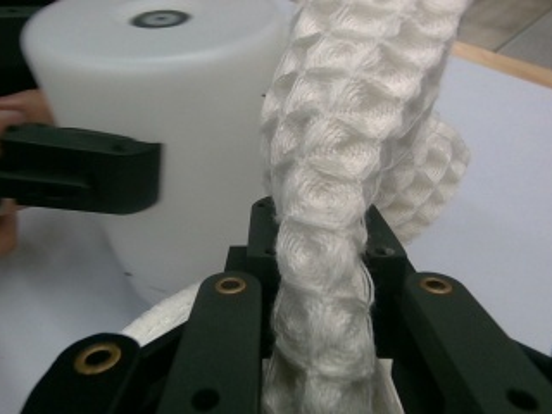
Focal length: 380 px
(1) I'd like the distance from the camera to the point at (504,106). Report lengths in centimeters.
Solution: 31.7
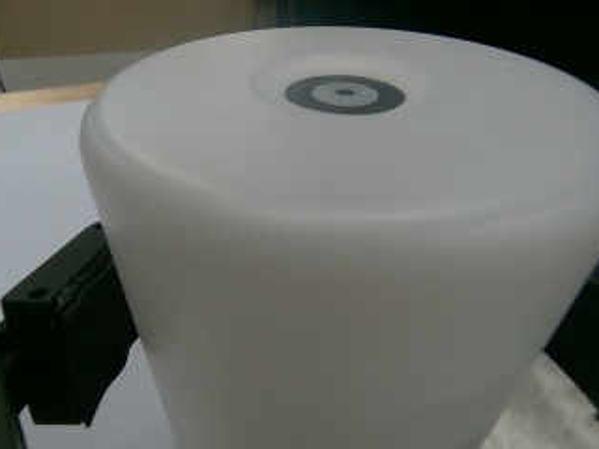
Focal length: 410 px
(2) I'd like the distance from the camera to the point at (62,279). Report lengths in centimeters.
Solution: 6.7
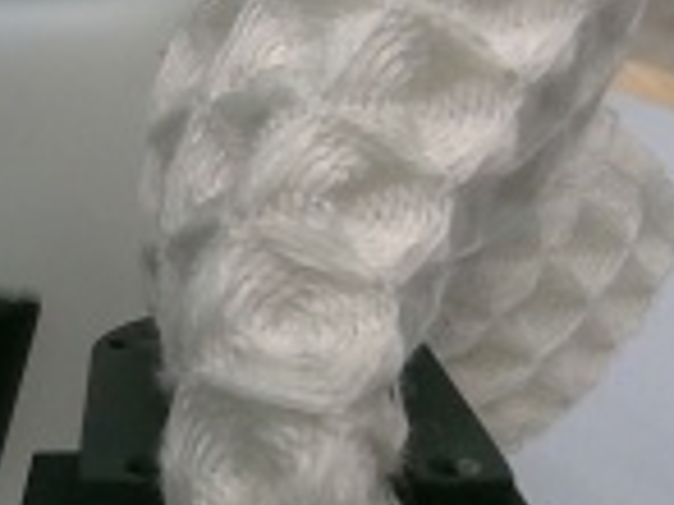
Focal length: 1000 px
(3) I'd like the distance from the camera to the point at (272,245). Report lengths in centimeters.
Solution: 7.4
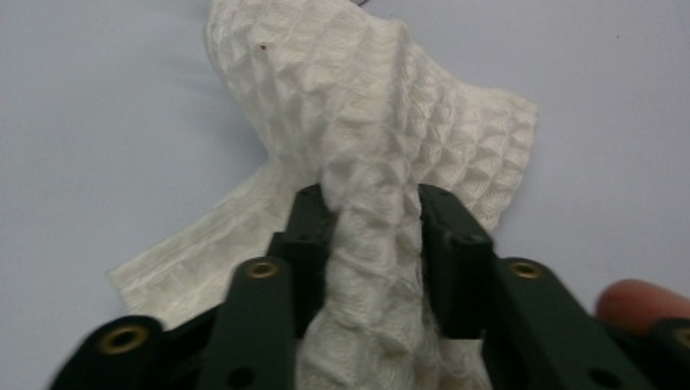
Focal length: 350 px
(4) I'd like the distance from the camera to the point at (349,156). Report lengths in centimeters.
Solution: 8.8
